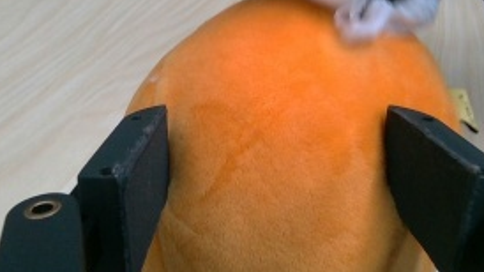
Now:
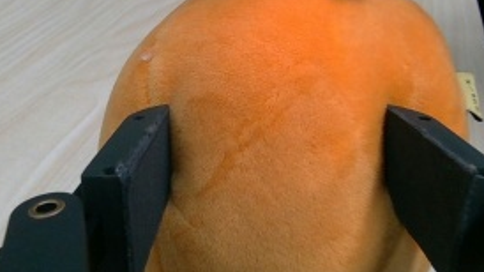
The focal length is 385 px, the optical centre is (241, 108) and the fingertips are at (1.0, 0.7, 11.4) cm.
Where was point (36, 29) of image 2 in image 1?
[53, 60]
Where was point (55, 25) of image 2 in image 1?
[71, 56]
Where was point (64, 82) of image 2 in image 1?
[79, 114]
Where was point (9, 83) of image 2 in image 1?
[26, 116]
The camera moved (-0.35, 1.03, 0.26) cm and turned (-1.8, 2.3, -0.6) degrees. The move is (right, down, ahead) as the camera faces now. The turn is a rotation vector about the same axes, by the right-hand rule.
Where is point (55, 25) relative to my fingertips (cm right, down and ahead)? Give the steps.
In image 1: (71, 56)
Lens distortion: small
Corrected for the turn = (71, 56) rotated by (1.8, -2.3, 0.6) degrees = (52, 41)
Disparity in y = 41 - 25 = 16 px
Pixels from centre = 41 - 108 = -67 px
Depth = (focal length · move down - pixels from centre · move ahead) / disparity = (385 · 1.03 - (-67) · 0.26) / 16 = (396.55 - (-17.42)) / 16 = 413.97 / 16 = 25.9 cm
Right of the camera = (x - centre x) · depth / focal length = (55 - 241) · 25.9 / 385 = -12.5 cm
Down from the camera = (y - centre y) · depth / focal length = (25 - 108) · 25.9 / 385 = -5.6 cm
Offset = (right, down, depth) - fingertips = (-12.5, -5.6, 25.9) - (1.0, 0.7, 11.4) = (-13.5, -6.3, 14.5) cm
Between the fingers? no
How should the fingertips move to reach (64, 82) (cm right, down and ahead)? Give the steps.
In image 1: (79, 114)
Lens distortion: small
Corrected for the turn = (79, 114) rotated by (1.8, -2.3, 0.6) degrees = (60, 100)
Disparity in y = 100 - 82 = 18 px
Pixels from centre = 100 - 108 = -8 px
Depth = (focal length · move down - pixels from centre · move ahead) / disparity = (385 · 1.03 - (-8) · 0.26) / 18 = (396.55 - (-2.08)) / 18 = 398.63 / 18 = 22.1 cm
Right of the camera = (x - centre x) · depth / focal length = (64 - 241) · 22.1 / 385 = -10.2 cm
Down from the camera = (y - centre y) · depth / focal length = (82 - 108) · 22.1 / 385 = -1.5 cm
Offset = (right, down, depth) - fingertips = (-10.2, -1.5, 22.1) - (1.0, 0.7, 11.4) = (-11.2, -2.2, 10.7) cm
Between the fingers? no
